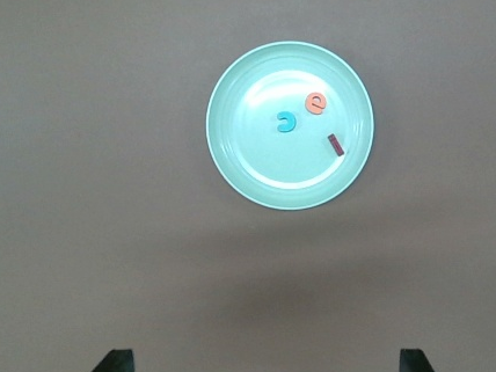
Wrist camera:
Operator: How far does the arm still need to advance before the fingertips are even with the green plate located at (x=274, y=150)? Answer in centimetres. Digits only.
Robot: 39.5
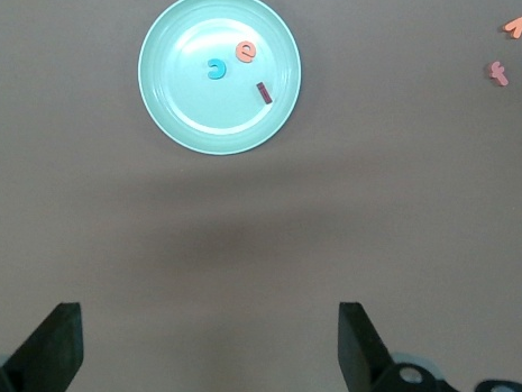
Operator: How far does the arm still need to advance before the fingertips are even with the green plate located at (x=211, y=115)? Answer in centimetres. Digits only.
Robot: 39.7
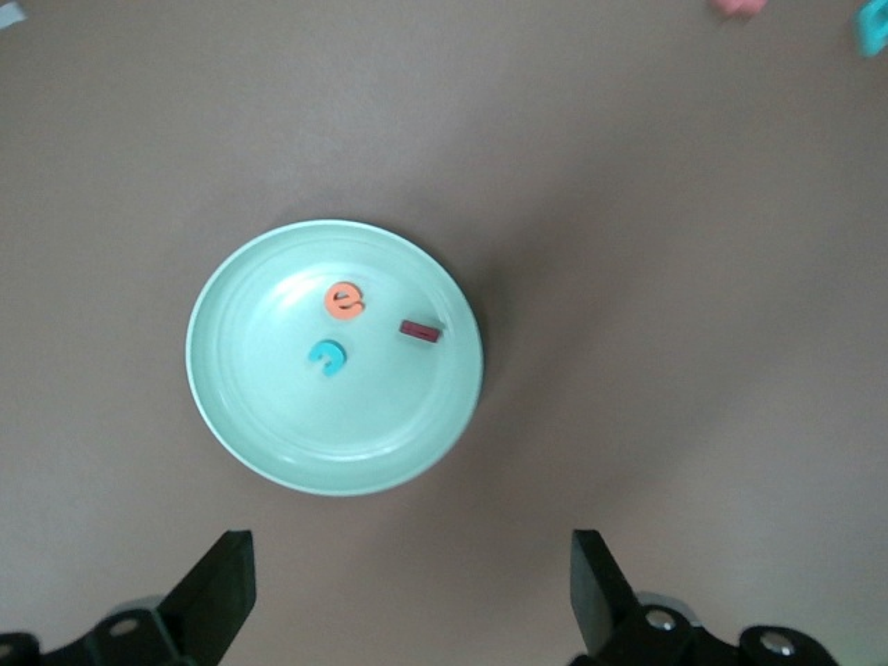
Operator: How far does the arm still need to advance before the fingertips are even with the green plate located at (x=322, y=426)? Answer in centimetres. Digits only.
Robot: 22.9
